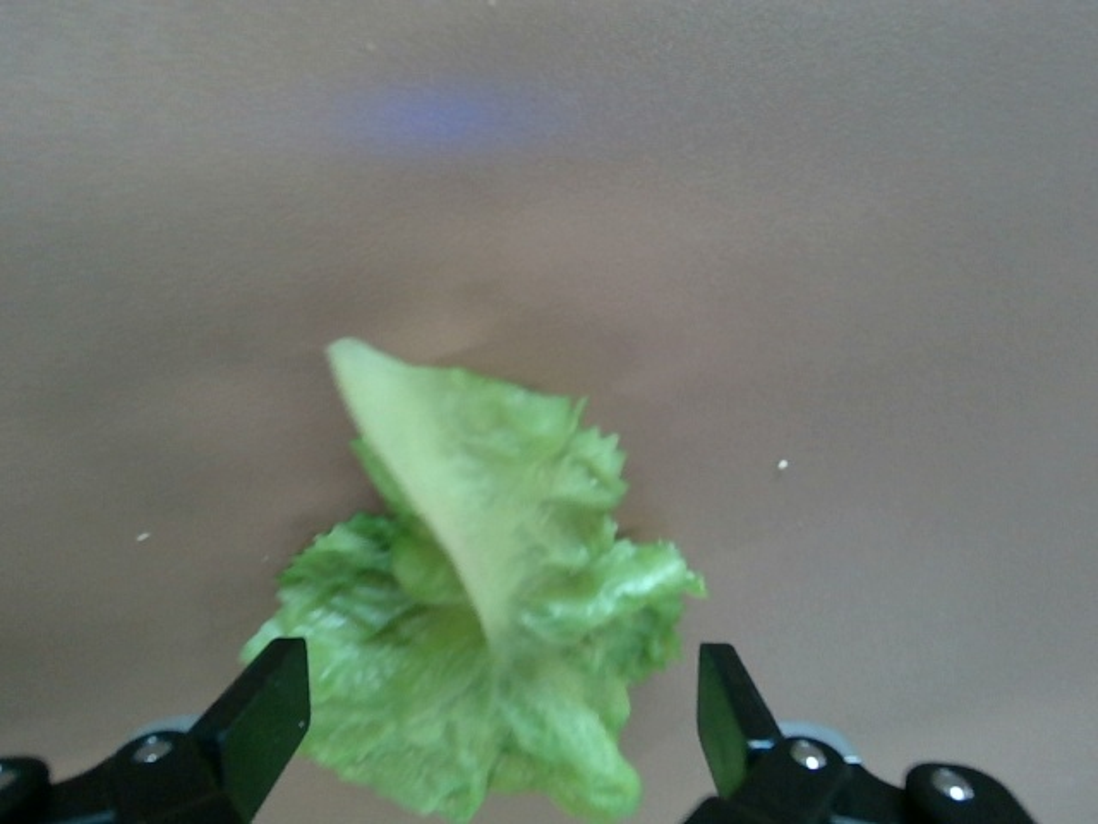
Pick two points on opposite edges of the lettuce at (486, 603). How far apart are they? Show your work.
Actual size ≈ 10.7 cm
Edge pixels: (304, 551), (675, 657)
Apparent size = sqrt((675 - 304)^2 + (657 - 551)^2) = 386 px
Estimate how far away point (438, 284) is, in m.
0.136
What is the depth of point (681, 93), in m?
0.126
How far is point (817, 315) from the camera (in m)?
0.152
